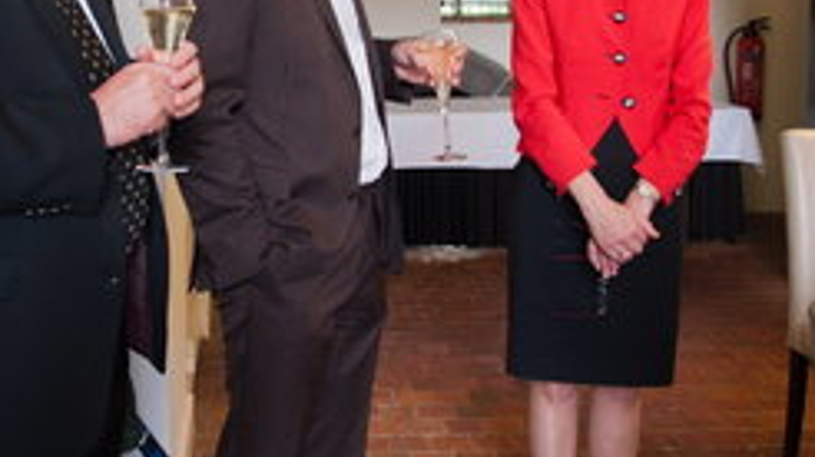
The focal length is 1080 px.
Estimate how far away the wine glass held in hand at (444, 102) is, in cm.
229.0
